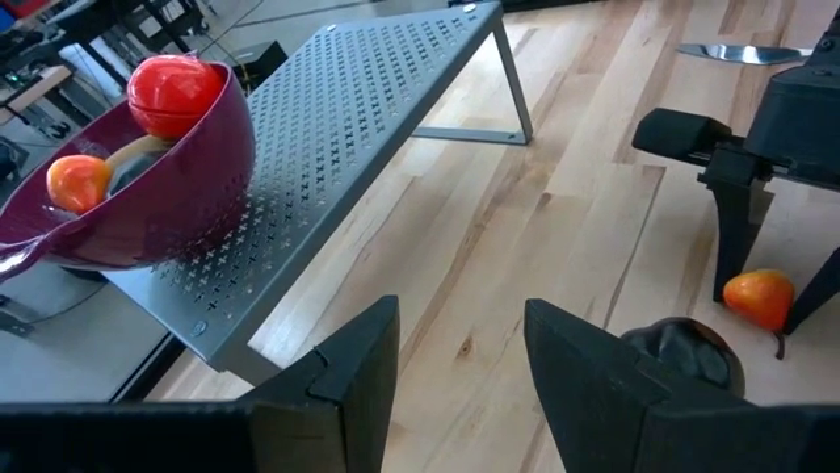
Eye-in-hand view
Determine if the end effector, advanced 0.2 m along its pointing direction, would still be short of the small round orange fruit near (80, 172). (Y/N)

N.

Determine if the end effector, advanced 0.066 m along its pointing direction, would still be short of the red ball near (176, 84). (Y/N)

Y.

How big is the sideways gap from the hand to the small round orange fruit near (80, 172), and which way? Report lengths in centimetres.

left: 19.7

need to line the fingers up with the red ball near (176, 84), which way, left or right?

left

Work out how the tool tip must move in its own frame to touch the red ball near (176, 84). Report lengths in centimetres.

left: 15.3, up: 5.7 and forward: 16.1

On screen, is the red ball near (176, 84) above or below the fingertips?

Above.

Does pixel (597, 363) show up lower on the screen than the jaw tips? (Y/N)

Y.

